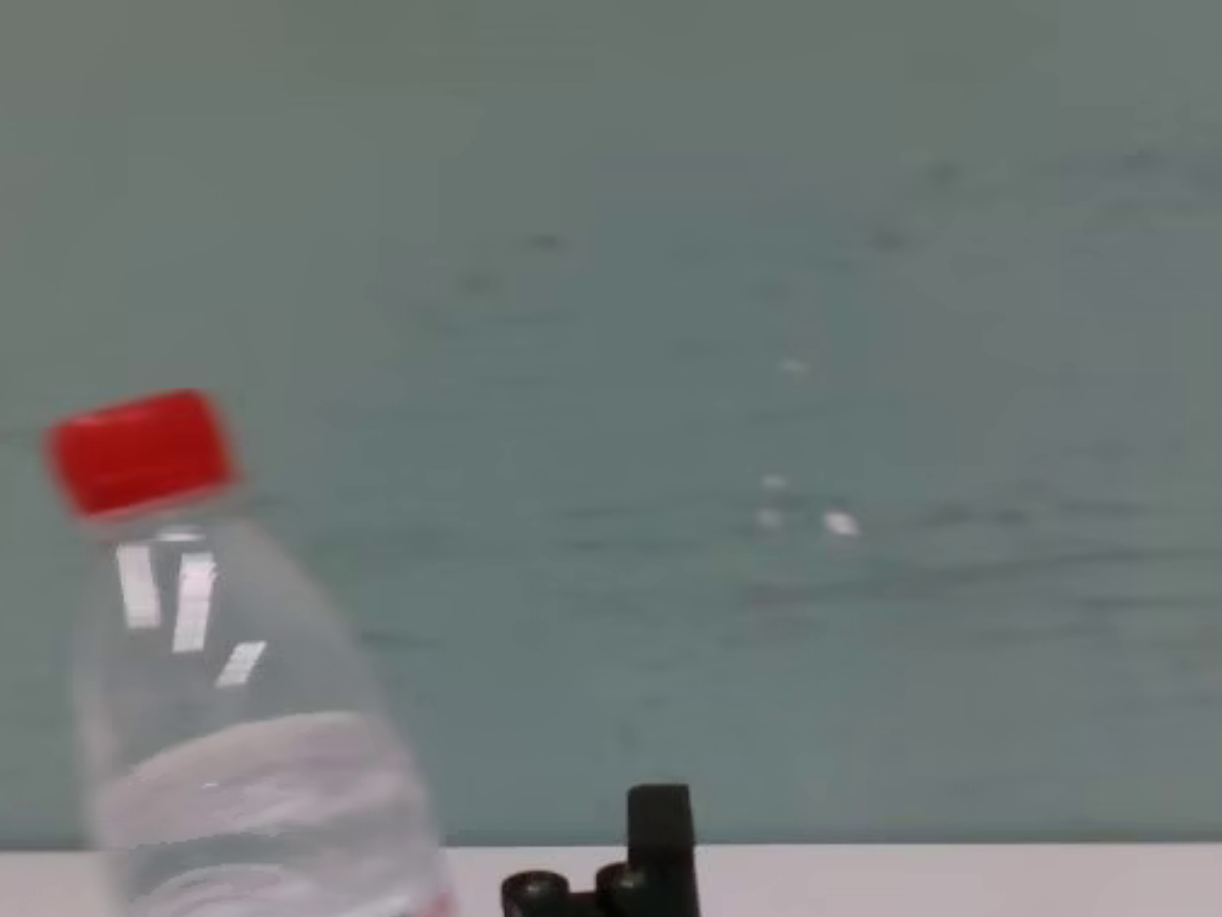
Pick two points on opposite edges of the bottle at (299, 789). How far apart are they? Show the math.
Actual size ≈ 6.0 cm
Opposite edges: (100, 846), (410, 758)
Size in the image = √((410 − 100)² + (846 − 758)²) = 322 px
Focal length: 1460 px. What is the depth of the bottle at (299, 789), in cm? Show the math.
Depth = focal length × actual size / size in the image = 1460 × 6.0 / 322 = 27.2 cm
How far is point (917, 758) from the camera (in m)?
0.539
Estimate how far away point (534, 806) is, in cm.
61.9
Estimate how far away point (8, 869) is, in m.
0.749
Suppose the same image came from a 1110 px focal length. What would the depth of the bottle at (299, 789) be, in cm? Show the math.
Depth = focal length × actual size / size in the image = 1110 × 6.0 / 322 = 20.7 cm
